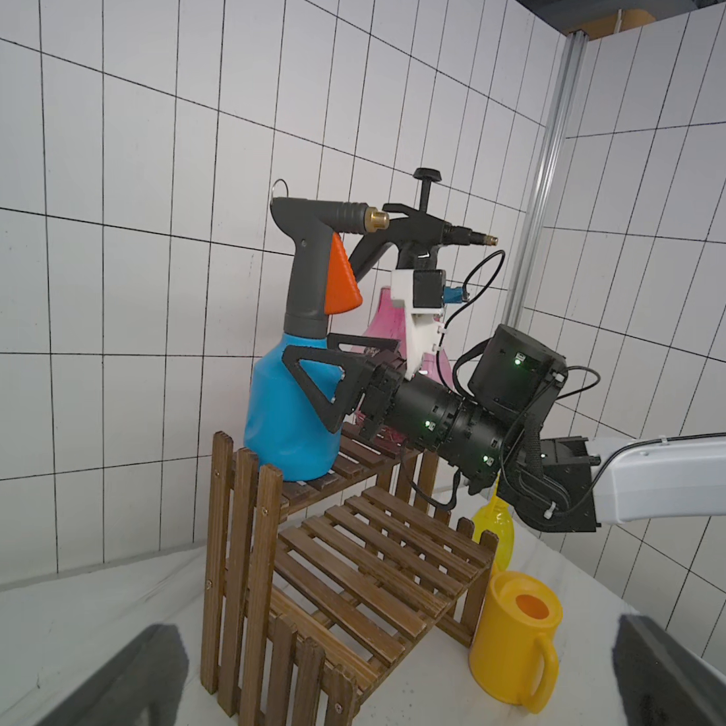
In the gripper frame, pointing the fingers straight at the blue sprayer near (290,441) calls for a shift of 80 millimeters left and 134 millimeters down.
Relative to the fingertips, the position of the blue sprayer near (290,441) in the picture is higher.
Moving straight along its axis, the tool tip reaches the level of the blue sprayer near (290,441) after 274 millimeters.
